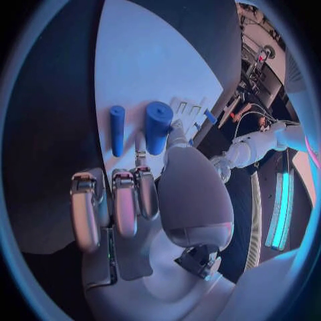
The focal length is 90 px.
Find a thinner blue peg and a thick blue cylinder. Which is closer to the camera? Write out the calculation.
Thinner blue peg: pixel (117, 130), depth ≈ 8.0 cm
Thick blue cylinder: pixel (157, 126), depth ≈ 10.5 cm
Depths: 8.0 < 10.5
Answer: thinner blue peg
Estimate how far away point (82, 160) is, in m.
0.088
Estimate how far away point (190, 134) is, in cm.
29.8
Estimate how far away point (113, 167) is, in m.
0.136
